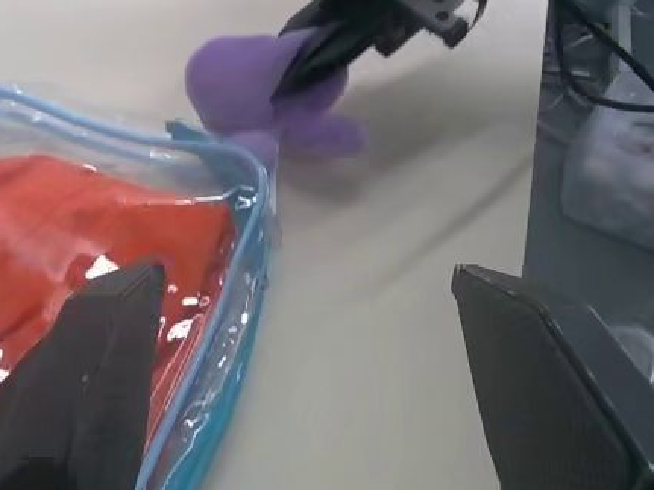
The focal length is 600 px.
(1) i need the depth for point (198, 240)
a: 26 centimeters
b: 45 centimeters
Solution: a
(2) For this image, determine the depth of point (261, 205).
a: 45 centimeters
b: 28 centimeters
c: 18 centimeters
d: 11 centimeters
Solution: b
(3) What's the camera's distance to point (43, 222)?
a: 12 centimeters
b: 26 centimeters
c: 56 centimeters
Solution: b
